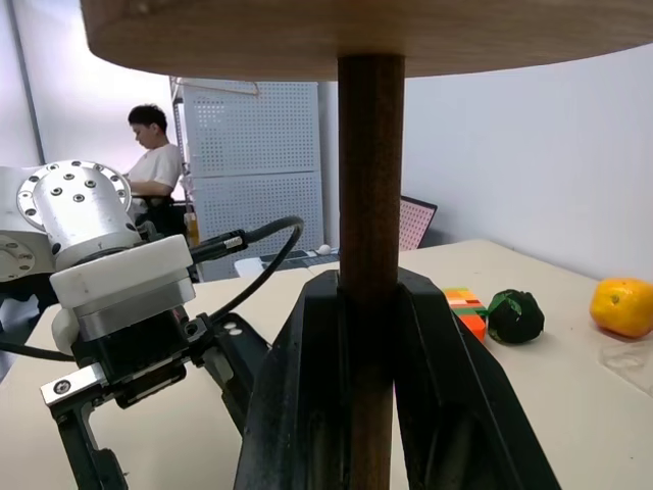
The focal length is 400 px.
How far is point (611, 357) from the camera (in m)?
0.421
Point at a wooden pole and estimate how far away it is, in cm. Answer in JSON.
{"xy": [370, 81], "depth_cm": 7.2}
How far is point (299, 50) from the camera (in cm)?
6.5
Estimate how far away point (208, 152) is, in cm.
126.8
